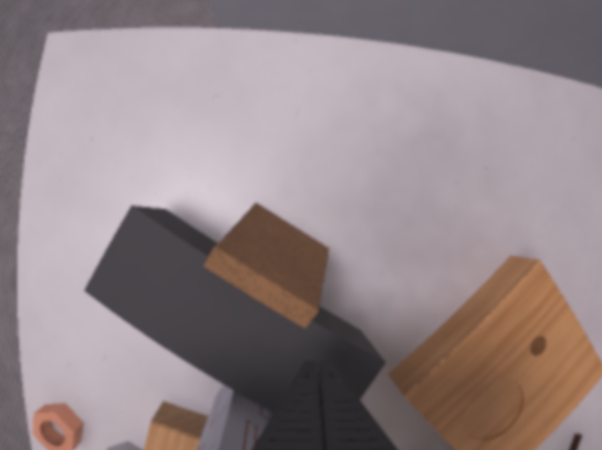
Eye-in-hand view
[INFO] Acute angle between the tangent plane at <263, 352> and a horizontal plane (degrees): 0
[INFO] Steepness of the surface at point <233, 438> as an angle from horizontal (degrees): 90
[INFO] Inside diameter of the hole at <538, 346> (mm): 13
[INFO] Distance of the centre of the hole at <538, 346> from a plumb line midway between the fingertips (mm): 144
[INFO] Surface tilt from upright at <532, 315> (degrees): 90
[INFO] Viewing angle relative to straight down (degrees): 3
